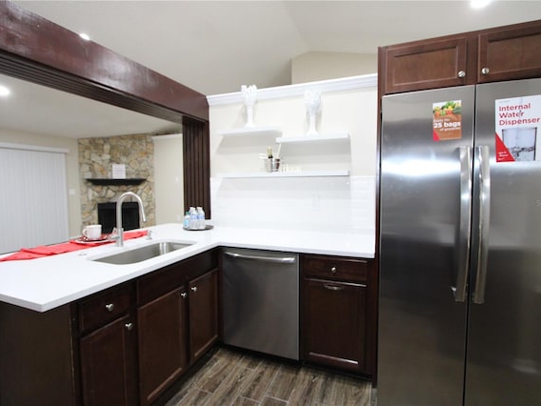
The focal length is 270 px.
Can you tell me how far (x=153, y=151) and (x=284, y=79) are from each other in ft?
11.4

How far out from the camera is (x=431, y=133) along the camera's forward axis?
1.51m

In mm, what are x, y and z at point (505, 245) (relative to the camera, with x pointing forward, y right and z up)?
(1412, 1195, -216)

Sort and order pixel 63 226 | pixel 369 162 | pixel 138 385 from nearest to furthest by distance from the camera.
1. pixel 138 385
2. pixel 369 162
3. pixel 63 226

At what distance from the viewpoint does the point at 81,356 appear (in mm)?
1160

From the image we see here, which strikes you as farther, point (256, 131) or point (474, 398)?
point (256, 131)

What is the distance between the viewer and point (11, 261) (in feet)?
4.96

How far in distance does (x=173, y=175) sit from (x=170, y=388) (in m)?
5.22

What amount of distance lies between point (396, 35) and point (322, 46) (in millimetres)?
1115

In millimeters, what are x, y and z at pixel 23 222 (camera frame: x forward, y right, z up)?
(5608, -5176, -409)

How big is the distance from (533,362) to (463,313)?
0.37 m

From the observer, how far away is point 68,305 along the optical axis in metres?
1.11

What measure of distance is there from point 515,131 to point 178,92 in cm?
244

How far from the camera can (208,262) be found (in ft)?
6.75

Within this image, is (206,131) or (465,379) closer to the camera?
(465,379)

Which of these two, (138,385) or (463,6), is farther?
(463,6)

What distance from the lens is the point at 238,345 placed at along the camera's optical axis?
214 centimetres

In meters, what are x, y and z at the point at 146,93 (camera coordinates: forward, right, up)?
(2.14, -0.99, 0.86)

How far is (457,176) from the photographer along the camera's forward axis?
1.46 m

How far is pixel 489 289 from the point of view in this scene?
1.46 metres

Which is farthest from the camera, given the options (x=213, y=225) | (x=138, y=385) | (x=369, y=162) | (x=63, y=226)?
(x=63, y=226)

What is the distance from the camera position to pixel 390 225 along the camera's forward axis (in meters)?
1.62

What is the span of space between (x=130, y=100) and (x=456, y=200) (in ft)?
7.63
